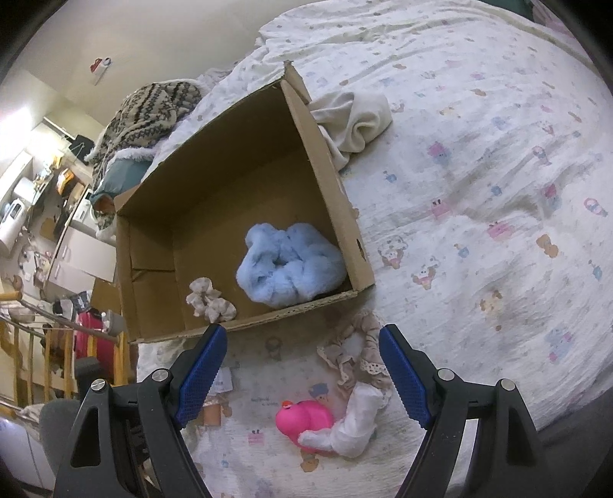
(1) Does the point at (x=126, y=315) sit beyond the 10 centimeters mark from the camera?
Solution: yes
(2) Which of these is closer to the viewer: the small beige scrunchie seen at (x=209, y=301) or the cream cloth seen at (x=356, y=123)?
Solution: cream cloth
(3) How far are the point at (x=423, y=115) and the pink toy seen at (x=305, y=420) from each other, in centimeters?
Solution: 35.2
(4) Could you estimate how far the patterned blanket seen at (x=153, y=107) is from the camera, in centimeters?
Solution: 62.2
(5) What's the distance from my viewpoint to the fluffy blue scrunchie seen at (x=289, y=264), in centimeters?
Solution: 20.0
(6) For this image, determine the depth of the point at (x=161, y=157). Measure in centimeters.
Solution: 54.7
